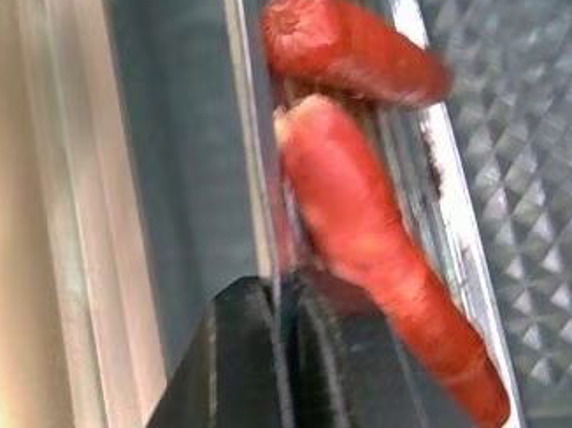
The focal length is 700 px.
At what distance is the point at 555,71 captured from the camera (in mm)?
250

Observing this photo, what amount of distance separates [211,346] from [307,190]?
0.035 m

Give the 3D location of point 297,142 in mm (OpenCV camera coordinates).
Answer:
(1, -10, 103)

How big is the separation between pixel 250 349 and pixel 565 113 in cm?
20.6

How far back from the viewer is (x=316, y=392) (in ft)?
0.228

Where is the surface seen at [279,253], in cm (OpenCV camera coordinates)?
(-0.1, 0.5, 9.5)

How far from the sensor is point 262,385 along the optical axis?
0.069m

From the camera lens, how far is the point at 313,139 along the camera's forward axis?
104mm

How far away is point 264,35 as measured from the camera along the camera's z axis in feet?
0.364

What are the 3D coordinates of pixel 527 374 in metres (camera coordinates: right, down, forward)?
(0.082, 0.055, 0.245)

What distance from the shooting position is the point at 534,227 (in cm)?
25.0

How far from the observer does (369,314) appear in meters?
0.076

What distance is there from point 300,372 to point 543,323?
0.626 ft

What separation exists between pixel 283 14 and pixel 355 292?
5.2 cm

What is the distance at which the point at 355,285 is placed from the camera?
0.279 feet

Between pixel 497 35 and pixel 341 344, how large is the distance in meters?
0.218

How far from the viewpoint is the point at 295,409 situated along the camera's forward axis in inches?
2.95

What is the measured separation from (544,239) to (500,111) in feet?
0.156
